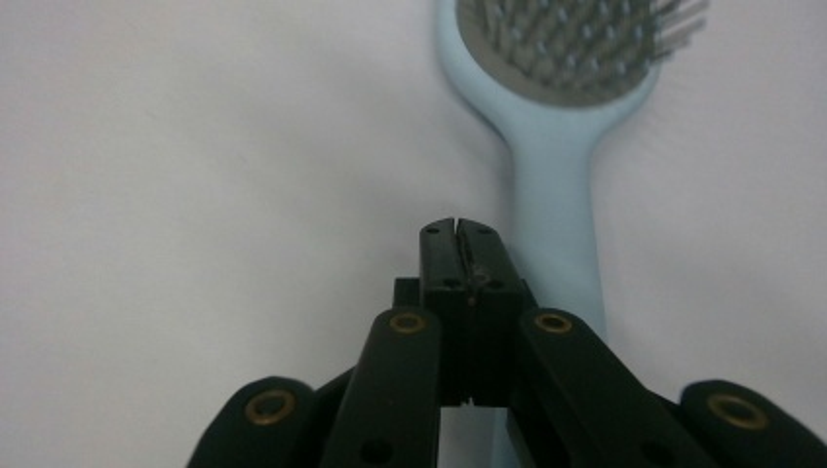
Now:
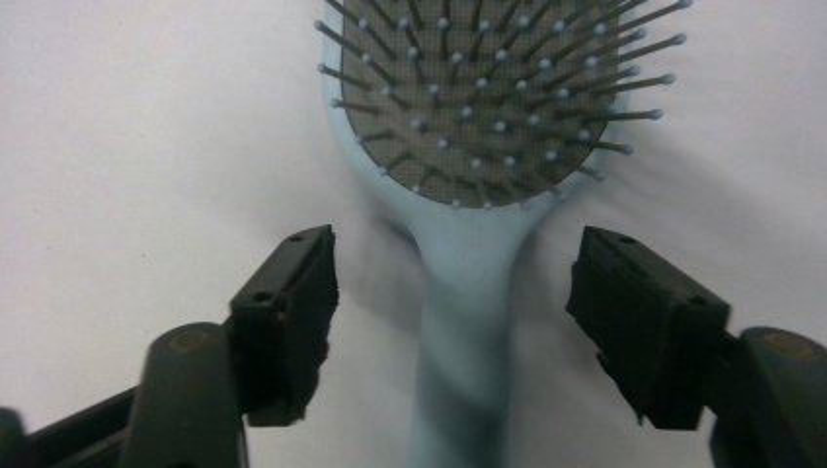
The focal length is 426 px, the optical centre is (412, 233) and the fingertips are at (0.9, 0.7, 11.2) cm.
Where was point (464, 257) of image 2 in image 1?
[552, 150]
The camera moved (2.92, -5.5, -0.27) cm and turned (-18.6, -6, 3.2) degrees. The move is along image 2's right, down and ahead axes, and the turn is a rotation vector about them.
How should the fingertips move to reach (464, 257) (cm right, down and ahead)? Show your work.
In image 1: (552, 150)
Lens distortion: small
Without the rotation = (552, 150) rotated by (18.6, 6, -3.2) degrees = (617, -28)
Parallax in y = -28 - 257 = -285 px
Pixels from centre = -28 - 233 = -261 px
Depth = (focal length * move down - pixels from centre * move ahead) / parallax = (426 * (-5.5) - (-261) * (-0.27)) / (-285) = (-2343 - 70.47) / (-285) = -2413.47 / (-285) = 8.5 cm
Right of the camera = (x - centre x) * depth / focal length = (464 - 412) * 8.5 / 426 = 1.0 cm
Down from the camera = (y - centre y) * depth / focal length = (257 - 233) * 8.5 / 426 = 0.5 cm
Offset = (right, down, depth) - fingertips = (1.0, 0.5, 8.5) - (0.9, 0.7, 11.2) = (0.1, -0.2, -2.7) cm
Is that point where the fingertips would close? maybe
